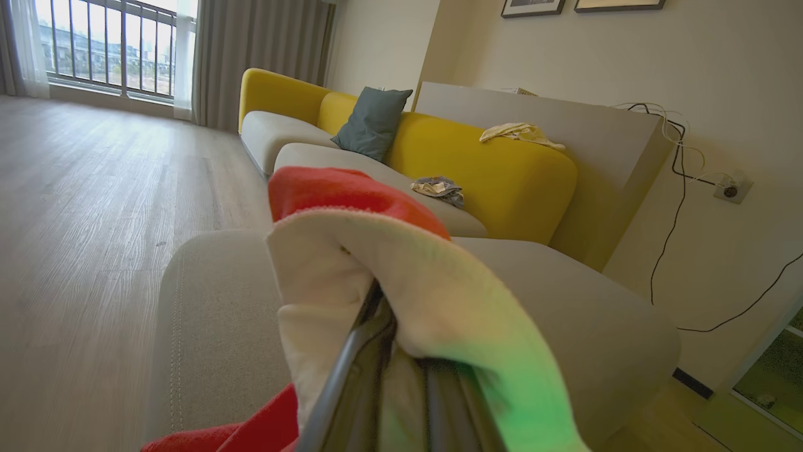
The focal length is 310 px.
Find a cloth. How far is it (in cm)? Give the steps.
Location: (439, 187)
Opposite edges: (417, 179), (463, 196)
Span in pixels = √((463 − 417)² + (196 − 179)²) = 49 px
Actual span ≈ 18.7 cm
Distance = focal length × actual span / span in pixels = 310 × 18.7 / 49 = 118.3 cm
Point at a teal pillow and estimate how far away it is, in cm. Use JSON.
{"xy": [366, 134], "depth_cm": 170.4}
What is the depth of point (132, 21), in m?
2.599
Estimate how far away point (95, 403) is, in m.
0.554
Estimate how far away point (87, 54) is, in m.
2.531
